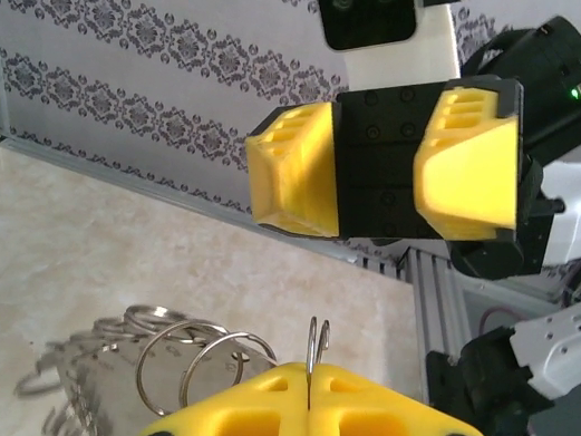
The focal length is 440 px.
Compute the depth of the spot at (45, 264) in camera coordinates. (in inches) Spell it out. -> twenty-one inches
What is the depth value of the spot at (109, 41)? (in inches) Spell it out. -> twenty-five inches
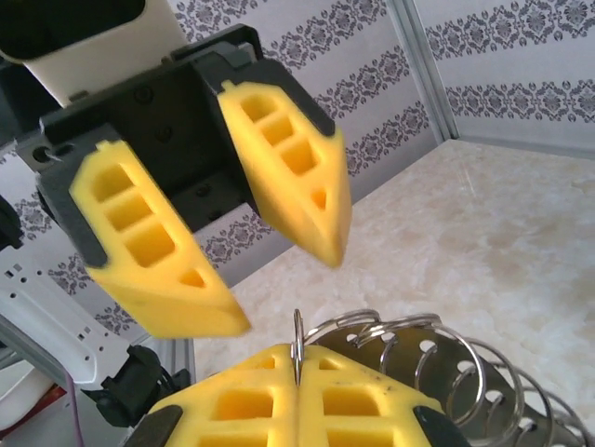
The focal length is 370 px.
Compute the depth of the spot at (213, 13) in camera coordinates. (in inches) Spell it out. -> twenty-six inches
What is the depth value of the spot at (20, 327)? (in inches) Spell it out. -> sixteen inches
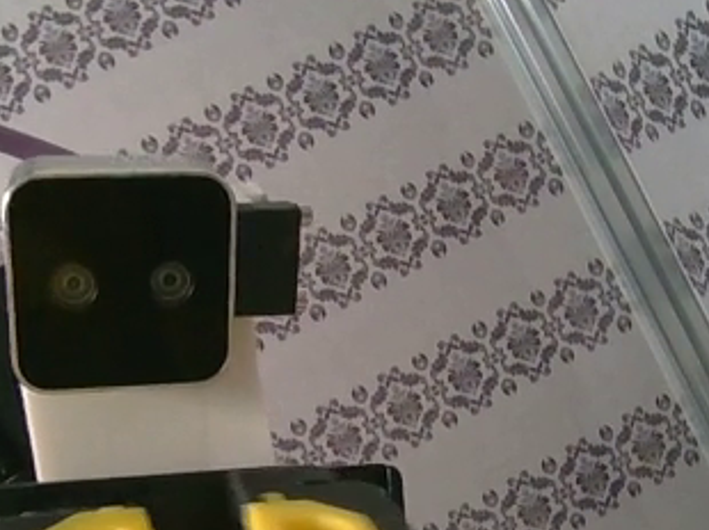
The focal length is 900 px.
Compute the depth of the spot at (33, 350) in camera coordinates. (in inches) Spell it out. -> seven inches
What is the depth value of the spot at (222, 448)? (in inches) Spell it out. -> seven inches
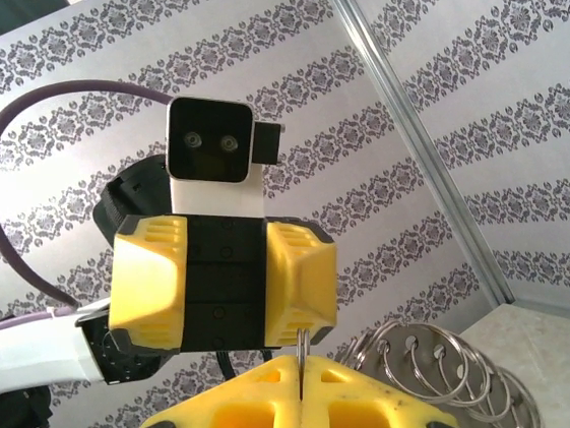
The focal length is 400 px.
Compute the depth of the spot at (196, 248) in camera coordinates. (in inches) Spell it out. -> eight inches
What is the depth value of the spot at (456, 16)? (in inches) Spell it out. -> twenty-four inches
